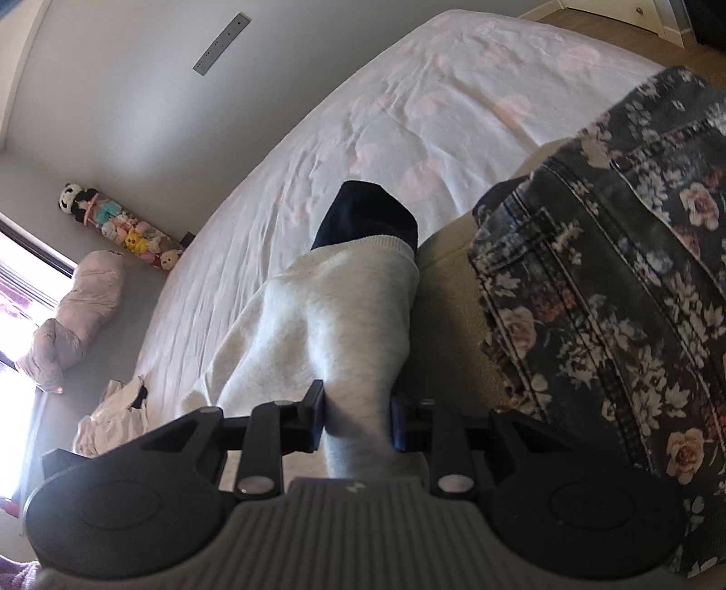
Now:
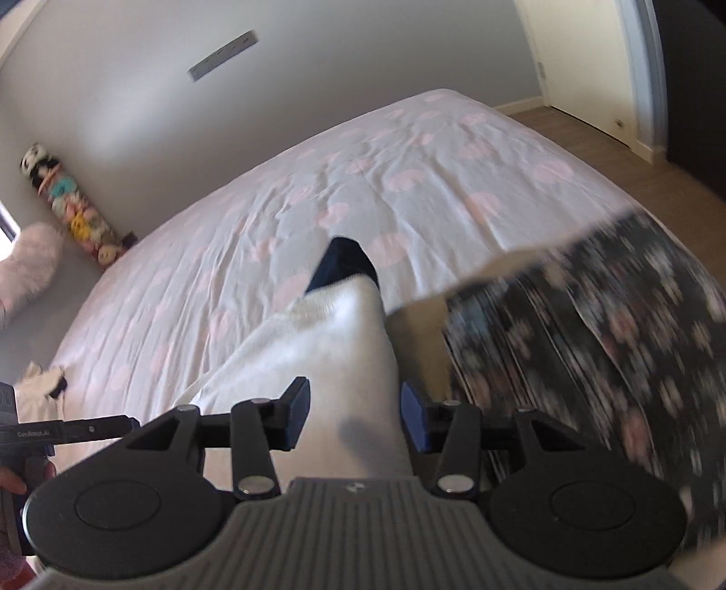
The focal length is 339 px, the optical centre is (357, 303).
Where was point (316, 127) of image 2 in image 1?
[339, 82]
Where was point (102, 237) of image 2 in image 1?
[160, 245]
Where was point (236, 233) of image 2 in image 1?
[276, 204]
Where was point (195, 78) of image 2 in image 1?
[203, 72]
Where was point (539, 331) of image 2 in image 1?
[591, 229]
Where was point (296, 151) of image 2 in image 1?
[320, 109]
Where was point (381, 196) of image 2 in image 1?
[406, 127]
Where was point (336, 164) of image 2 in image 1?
[358, 109]
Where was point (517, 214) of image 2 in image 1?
[551, 108]
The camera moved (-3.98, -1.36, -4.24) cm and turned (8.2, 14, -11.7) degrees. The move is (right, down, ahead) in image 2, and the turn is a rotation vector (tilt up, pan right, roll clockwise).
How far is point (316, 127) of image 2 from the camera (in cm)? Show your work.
Same point in image 1: (339, 82)
Lens distortion: too large to triangulate
Depth: about 173.1 cm
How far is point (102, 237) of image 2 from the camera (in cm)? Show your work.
Same point in image 1: (160, 245)
Lens distortion: too large to triangulate
Depth: about 191.5 cm
